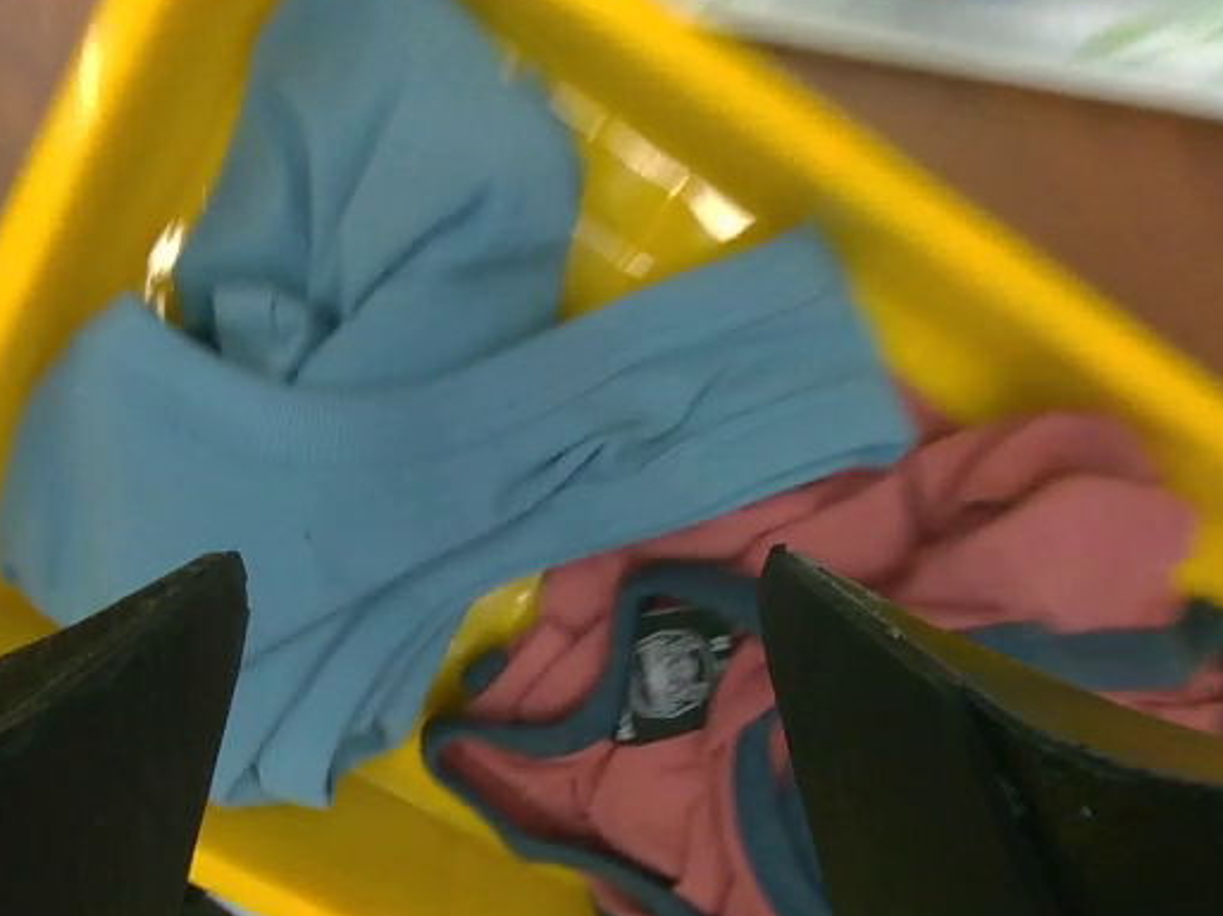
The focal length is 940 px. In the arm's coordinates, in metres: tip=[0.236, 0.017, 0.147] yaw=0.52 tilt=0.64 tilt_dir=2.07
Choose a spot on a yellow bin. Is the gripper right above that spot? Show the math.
Yellow bin: pixel (389, 879)
Where the gripper would land: (496, 448)
Gap right in the image: about -0.032 m
Gap up in the image: about -0.134 m
Image right, in the arm's axes = (cos(yaw), sin(yaw)) = (cos(0.52), sin(0.52)) = (0.868, 0.497)
Image up, in the arm's axes = (-sin(yaw), cos(yaw)) = (-0.497, 0.868)
Move = gap right * image right + gap up * image up = -0.032 * (0.868, 0.497) + (-0.134) * (-0.497, 0.868) = (0.039, -0.132) m
Target = tip + move = (0.236, 0.017) + (0.039, -0.132) = (0.275, -0.115) m
Length of the move = sqrt(0.039^2 + (-0.132)^2) = 0.138 m
Lined up (within 0.02 m)? 0.138 >= 0.02, so no
